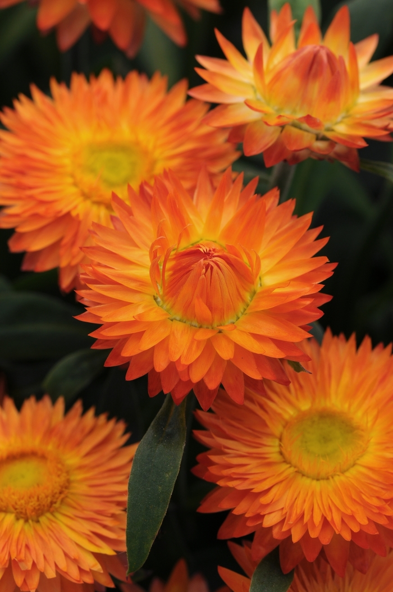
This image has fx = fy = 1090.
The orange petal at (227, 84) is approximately 0.4 centimetres in width.
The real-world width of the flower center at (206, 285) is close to 2.0 centimetres.
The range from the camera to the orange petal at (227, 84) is 28.6 centimetres.
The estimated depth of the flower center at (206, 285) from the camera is 24.3 centimetres.
